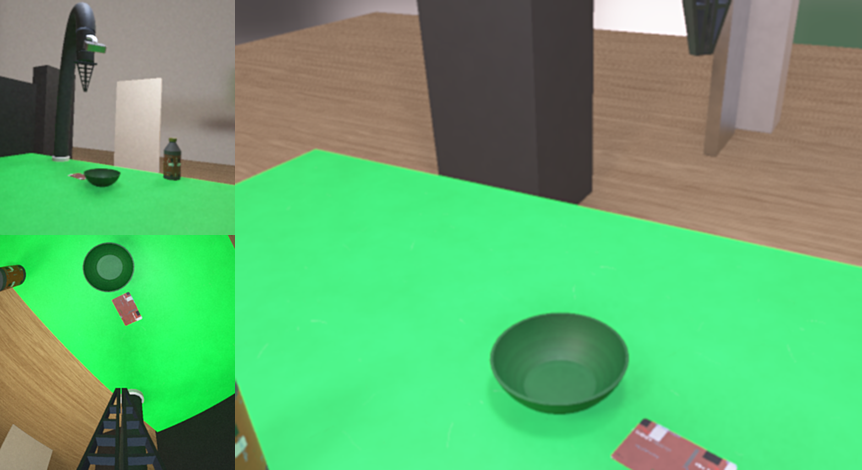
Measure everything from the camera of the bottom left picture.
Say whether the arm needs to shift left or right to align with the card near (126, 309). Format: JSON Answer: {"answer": "right"}
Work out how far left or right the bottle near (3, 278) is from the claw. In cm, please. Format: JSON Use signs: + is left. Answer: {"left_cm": 28.4}
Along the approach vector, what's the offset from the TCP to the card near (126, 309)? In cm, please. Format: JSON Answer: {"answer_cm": 32.0}
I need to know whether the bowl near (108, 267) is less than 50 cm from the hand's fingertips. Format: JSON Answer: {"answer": true}
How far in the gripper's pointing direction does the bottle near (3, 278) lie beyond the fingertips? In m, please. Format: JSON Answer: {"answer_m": 0.221}
